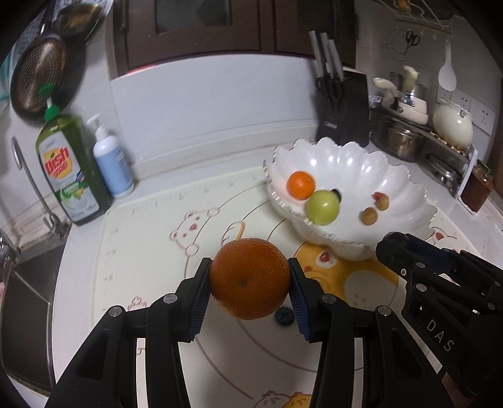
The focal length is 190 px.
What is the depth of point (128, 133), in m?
0.341
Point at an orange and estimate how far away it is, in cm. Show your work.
Pixel: (248, 271)
Edges: (209, 279), (290, 279)
Apparent size = 290 - 209 = 81 px
Physical size ≈ 4.3 cm
Depth = focal length × physical size / apparent size = 190 × 4.3 / 81 = 10.1 cm
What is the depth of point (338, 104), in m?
0.394
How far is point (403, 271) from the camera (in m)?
0.097
